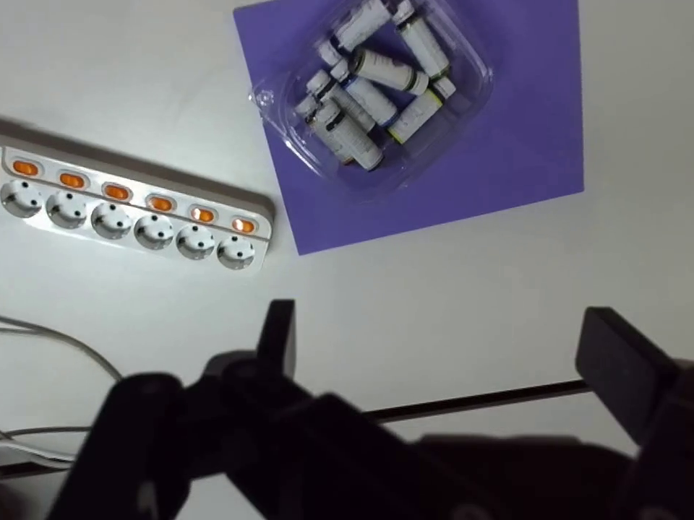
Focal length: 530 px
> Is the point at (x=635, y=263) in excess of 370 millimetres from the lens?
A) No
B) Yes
B
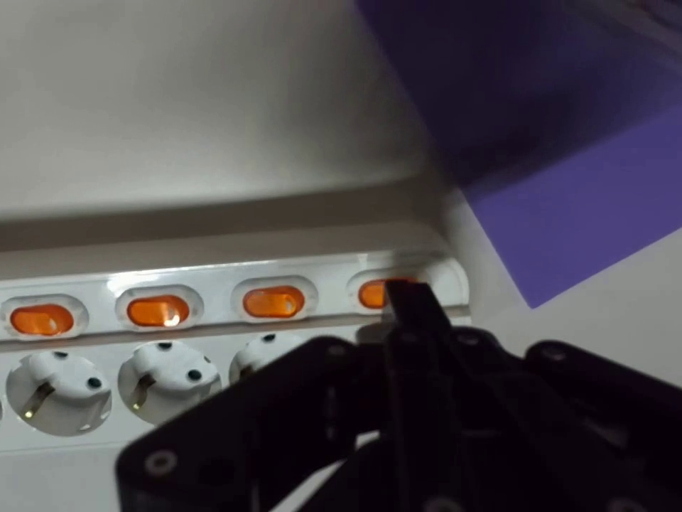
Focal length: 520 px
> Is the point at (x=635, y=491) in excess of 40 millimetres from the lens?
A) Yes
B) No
A
